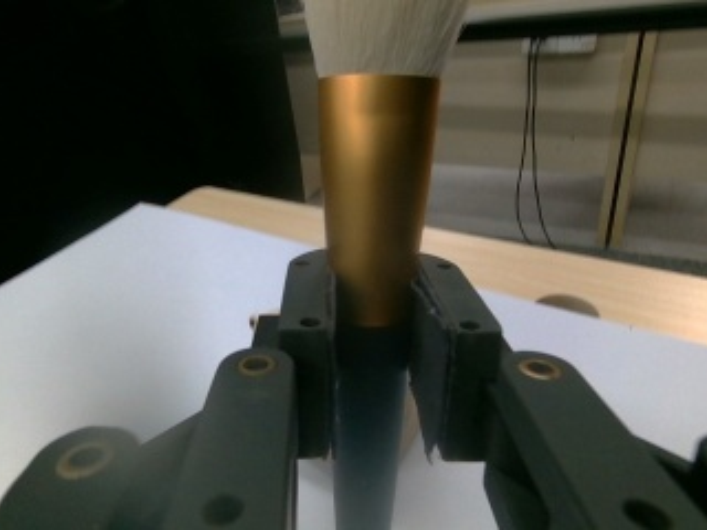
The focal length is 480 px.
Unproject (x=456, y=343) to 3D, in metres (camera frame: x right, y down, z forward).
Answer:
(0.015, 0.011, 0.070)

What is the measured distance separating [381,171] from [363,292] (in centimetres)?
2.1

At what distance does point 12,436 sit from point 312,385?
0.38 meters

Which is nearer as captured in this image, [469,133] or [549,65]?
[549,65]

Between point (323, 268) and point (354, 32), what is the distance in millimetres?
38

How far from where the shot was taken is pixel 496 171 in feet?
5.35

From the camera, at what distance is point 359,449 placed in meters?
0.09

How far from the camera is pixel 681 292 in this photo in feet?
1.29

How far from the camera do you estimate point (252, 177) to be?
1.51 meters

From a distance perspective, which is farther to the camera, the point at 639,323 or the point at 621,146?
the point at 621,146

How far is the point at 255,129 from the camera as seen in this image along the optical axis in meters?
1.39

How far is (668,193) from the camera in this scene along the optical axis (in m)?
1.58

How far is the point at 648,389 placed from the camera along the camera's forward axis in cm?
29.9

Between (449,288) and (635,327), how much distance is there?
0.32m

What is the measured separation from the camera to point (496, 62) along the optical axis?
1357mm

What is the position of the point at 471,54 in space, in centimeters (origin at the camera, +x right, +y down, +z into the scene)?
(33.2, -59.8, 137.4)

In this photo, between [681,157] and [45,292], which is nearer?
[45,292]
